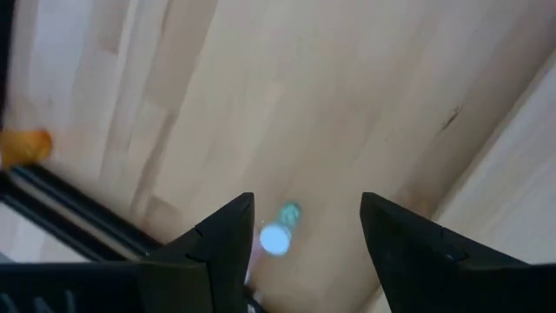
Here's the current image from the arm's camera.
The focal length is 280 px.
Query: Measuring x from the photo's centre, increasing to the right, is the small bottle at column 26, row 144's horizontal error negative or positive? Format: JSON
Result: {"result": "negative"}
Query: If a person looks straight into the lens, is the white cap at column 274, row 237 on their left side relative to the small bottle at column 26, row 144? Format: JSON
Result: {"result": "yes"}
